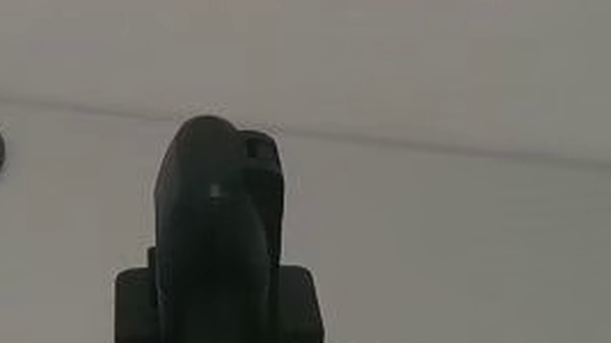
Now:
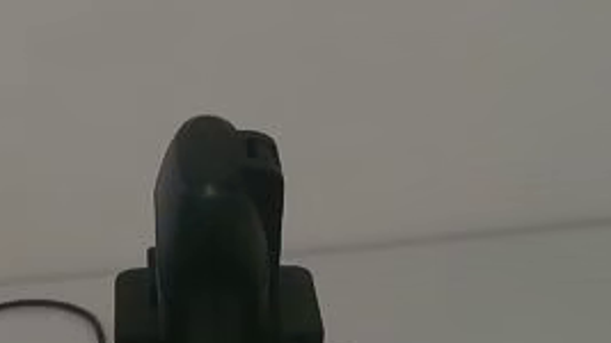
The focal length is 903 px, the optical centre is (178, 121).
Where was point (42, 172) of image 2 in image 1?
out of view
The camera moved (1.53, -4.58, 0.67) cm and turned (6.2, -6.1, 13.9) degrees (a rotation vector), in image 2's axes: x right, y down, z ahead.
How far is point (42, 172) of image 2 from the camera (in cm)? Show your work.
Same point in image 1: out of view, so can't triangulate
Depth ≈ 66.6 cm
